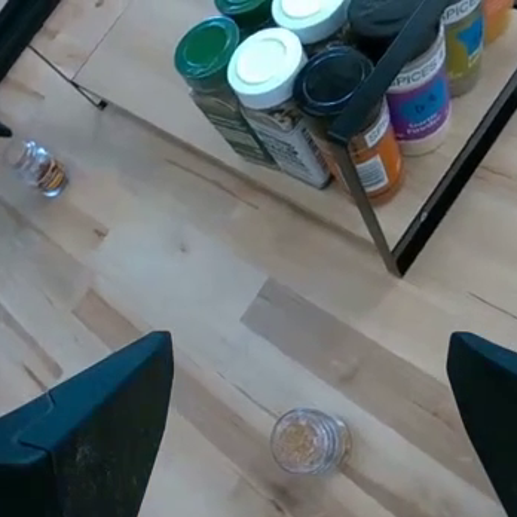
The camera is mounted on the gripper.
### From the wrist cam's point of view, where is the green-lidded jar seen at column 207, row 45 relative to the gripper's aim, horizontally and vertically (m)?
left: 0.05, up: 0.08

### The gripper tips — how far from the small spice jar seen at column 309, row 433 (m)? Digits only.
0.19

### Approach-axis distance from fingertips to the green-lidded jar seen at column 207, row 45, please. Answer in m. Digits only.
0.22

